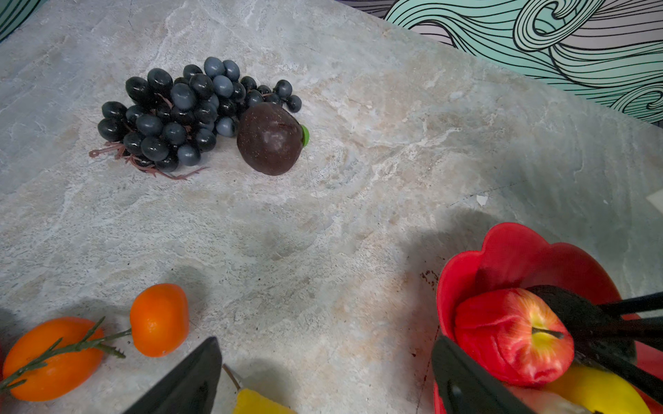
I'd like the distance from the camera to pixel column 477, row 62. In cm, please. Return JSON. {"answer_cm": 43.7}
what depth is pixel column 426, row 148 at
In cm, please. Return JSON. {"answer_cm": 31.9}
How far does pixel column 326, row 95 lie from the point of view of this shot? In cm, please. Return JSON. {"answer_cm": 31.2}
